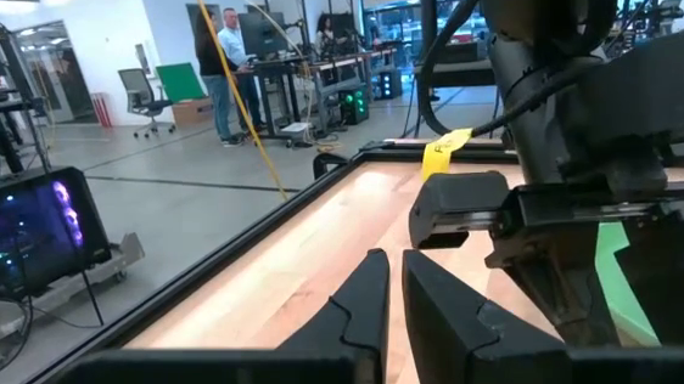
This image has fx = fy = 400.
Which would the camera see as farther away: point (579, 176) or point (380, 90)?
Point (380, 90).
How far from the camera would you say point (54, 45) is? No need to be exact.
565 cm.
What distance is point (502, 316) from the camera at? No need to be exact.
7 cm.
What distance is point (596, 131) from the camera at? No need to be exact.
17 cm.
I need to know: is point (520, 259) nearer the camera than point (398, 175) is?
Yep.
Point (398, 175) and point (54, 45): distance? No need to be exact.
670 cm.
